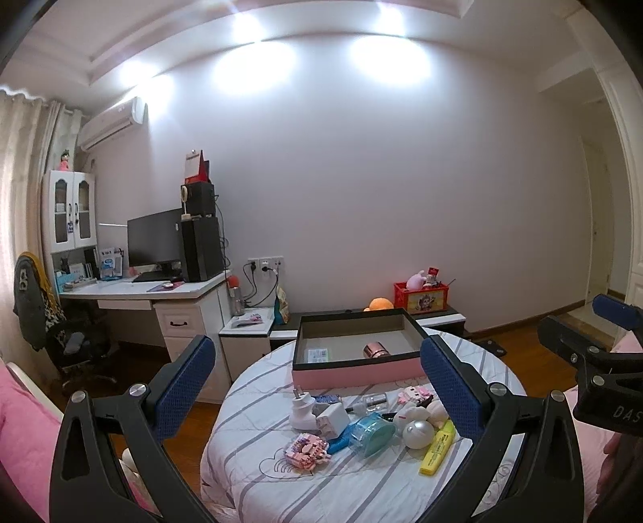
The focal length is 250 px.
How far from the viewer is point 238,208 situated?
61.12 inches

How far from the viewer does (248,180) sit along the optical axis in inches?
59.93

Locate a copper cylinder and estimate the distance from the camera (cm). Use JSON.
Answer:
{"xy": [375, 351], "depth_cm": 45.2}

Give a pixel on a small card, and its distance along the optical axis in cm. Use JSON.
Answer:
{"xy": [318, 354], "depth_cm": 47.3}

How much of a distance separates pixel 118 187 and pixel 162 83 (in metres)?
0.979

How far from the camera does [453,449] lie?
22.0 centimetres

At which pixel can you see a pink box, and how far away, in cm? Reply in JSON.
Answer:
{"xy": [358, 372], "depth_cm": 40.6}

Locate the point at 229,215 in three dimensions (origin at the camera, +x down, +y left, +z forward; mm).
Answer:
(-330, 569, 1560)

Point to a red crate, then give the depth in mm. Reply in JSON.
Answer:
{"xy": [422, 297], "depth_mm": 1404}

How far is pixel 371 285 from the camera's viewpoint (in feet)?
5.299

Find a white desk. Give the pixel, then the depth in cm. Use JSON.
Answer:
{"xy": [161, 296], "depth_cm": 109.7}

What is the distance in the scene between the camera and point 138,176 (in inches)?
59.96

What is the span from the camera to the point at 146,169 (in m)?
1.514

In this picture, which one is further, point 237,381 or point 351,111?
point 351,111

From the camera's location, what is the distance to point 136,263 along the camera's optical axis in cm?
145.5

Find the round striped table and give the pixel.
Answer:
(257,475)

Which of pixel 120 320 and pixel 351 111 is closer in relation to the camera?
pixel 351 111

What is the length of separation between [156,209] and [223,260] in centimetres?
71.4

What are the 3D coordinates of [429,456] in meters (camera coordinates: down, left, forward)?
(0.238, -0.142, 0.213)

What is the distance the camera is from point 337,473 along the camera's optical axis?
0.222 m

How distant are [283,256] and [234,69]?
59.31 inches

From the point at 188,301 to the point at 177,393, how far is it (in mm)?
1193

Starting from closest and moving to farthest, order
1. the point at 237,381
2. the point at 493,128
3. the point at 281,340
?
the point at 237,381 → the point at 281,340 → the point at 493,128
